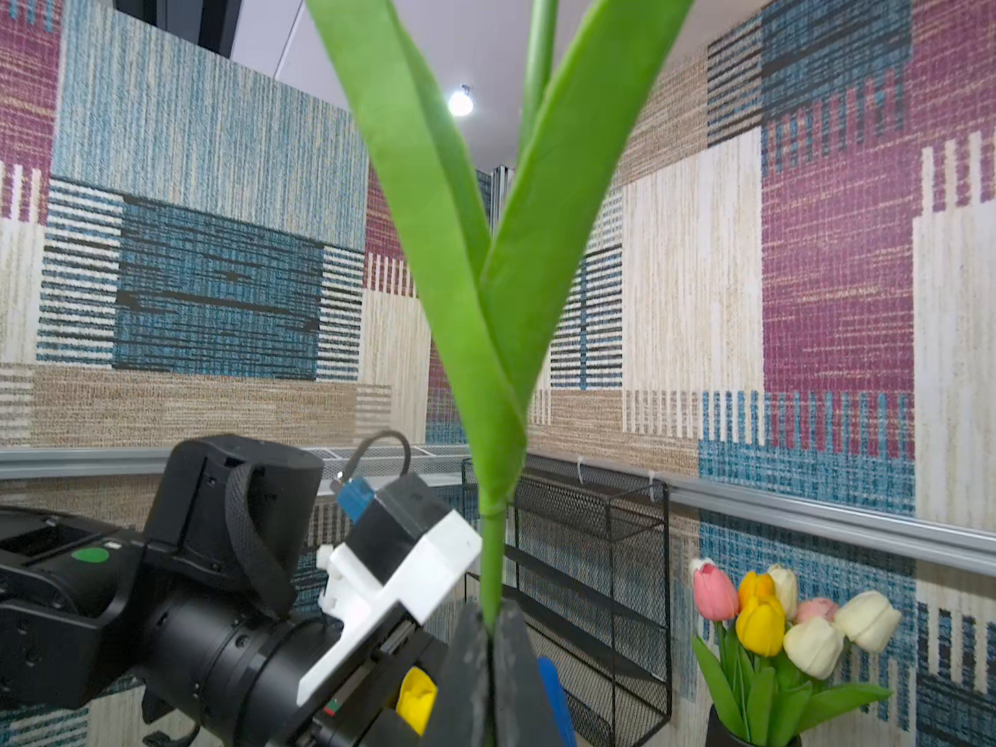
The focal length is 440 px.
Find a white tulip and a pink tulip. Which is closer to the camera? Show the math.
White tulip: pixel (869, 620), depth ≈ 33.8 cm
Pink tulip: pixel (718, 604), depth ≈ 39.4 cm
Depths: 33.8 < 39.4
Closer to the camera: white tulip
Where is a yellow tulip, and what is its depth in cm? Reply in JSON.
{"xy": [761, 622], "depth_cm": 36.1}
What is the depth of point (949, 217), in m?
0.404
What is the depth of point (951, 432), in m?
0.406
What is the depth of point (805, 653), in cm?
34.4
